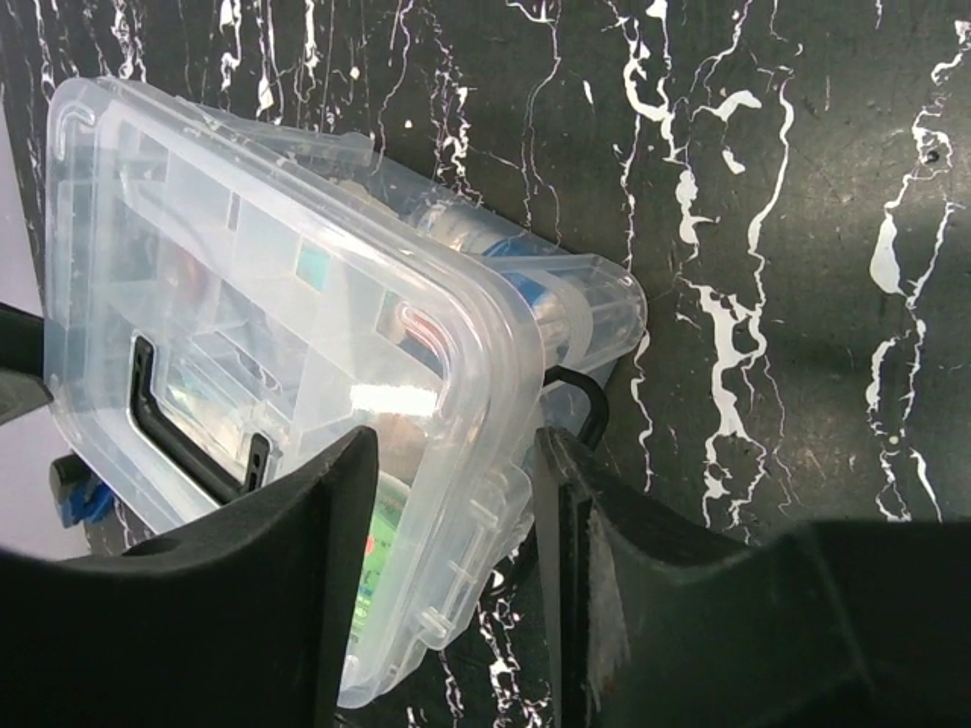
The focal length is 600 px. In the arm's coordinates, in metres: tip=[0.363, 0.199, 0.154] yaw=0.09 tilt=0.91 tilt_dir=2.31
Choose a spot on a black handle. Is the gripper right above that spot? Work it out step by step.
Black handle: at (176, 446)
Spot straight below the gripper: (480, 426)
Gap right in the image ≈ -0.163 m
Gap up in the image ≈ -0.039 m
Image right, in the arm's axes = (cos(yaw), sin(yaw)) = (cos(0.09), sin(0.09)) = (0.996, 0.090)
Image up, in the arm's axes = (-sin(yaw), cos(yaw)) = (-0.090, 0.996)
Move = gap right * image right + gap up * image up = -0.163 * (0.996, 0.090) + (-0.039) * (-0.090, 0.996) = (-0.159, -0.054) m
Target = tip + move = (0.363, 0.199) + (-0.159, -0.054) = (0.204, 0.145) m
Distance to move = sqrt((-0.159)^2 + (-0.054)^2) = 0.168 m
Lined up (within 0.02 m)? 0.168 >= 0.02, so no
